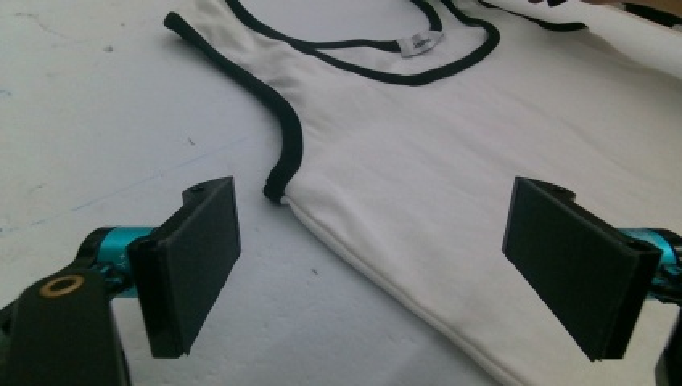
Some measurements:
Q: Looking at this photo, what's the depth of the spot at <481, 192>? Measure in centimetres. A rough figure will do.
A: Close to 17 centimetres.
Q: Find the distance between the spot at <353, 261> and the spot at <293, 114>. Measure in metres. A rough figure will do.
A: It's about 0.09 metres.
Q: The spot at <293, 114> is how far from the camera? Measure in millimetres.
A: Depth: 184 millimetres.
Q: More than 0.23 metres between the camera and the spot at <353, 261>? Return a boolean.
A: False
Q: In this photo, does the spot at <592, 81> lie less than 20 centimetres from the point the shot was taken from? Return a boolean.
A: False
